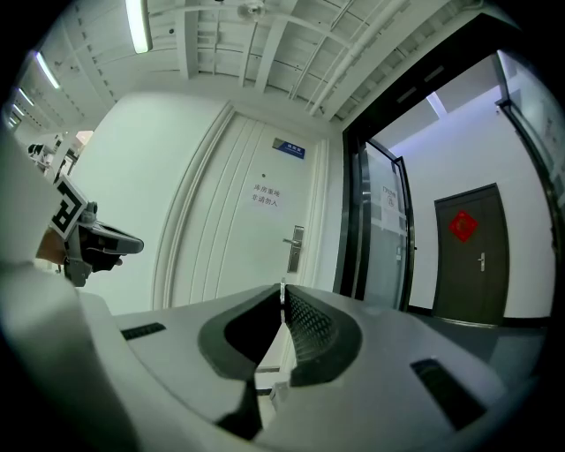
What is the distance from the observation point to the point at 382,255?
0.941m

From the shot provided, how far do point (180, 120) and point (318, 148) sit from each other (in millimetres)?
1262

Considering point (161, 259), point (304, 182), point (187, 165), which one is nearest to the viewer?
point (161, 259)

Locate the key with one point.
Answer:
(282,287)

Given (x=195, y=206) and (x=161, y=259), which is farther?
(x=195, y=206)

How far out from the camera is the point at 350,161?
1170 mm

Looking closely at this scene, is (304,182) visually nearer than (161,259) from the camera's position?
No

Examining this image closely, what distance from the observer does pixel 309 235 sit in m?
0.960

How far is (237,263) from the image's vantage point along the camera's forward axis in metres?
0.807

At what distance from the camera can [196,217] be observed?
77.1cm

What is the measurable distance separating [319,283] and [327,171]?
924mm

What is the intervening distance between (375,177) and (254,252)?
1.263 m

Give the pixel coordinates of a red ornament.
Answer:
[463, 225]

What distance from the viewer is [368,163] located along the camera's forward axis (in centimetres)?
111.0

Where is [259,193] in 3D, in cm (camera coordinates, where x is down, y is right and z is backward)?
(-20.8, -17.3, -93.2)

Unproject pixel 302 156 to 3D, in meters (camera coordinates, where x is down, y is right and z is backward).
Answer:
(-0.589, 0.162, -1.112)

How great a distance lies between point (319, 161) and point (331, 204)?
403mm

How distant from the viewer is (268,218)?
36.36 inches

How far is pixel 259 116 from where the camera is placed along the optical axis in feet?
3.342
